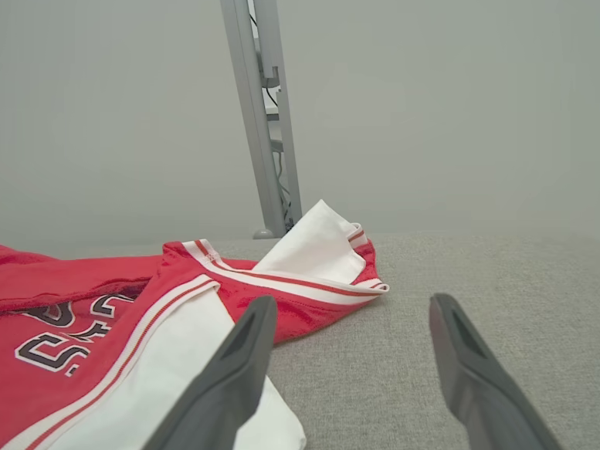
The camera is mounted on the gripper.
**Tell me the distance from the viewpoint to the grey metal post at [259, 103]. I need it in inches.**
25 in

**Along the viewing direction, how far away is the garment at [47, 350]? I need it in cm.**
24 cm

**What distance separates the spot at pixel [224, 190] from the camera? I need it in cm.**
68 cm

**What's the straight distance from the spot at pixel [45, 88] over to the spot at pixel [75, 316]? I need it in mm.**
489 mm

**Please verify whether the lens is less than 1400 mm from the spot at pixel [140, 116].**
yep

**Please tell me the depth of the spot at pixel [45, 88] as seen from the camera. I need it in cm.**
63 cm

